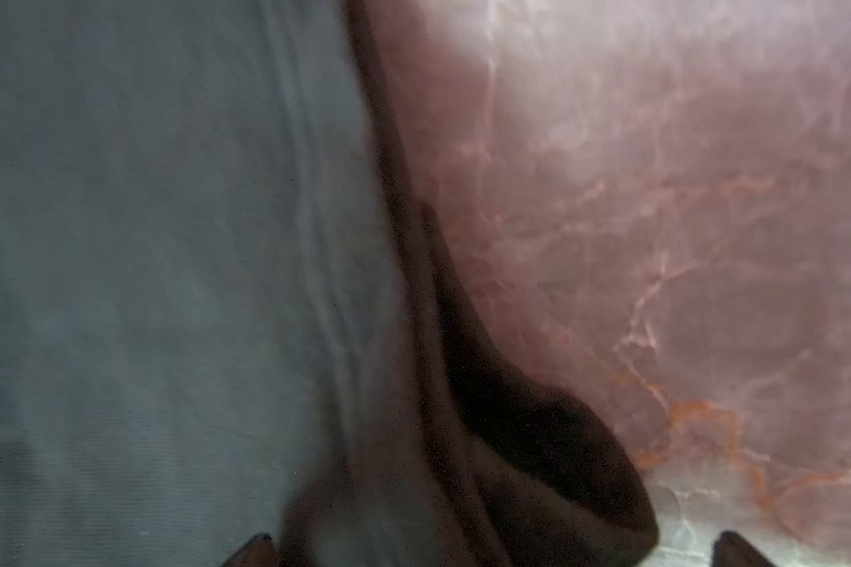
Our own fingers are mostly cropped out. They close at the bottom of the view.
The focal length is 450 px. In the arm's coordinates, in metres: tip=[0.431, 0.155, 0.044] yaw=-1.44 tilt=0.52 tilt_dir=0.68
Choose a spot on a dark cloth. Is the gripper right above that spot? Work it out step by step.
Dark cloth: at (141, 77)
Spot straight below the gripper: (512, 502)
Offset right in the picture ≈ -0.082 m
Offset up in the picture ≈ 0.100 m
Picture right, in the arm's axes = (cos(yaw), sin(yaw)) = (cos(-1.44), sin(-1.44)) = (0.130, -0.991)
Picture up, in the arm's axes = (-sin(yaw), cos(yaw)) = (0.991, 0.130)
Move = offset right × picture right + offset up × picture up = -0.082 × (0.130, -0.991) + 0.100 × (0.991, 0.130) = (0.088, 0.094) m
Target = tip + move = (0.431, 0.155) + (0.088, 0.094) = (0.519, 0.249) m
Distance to move = √(0.088² + 0.094²) = 0.129 m
Lined up (within 0.02 m)? 0.129 ≥ 0.02, so no
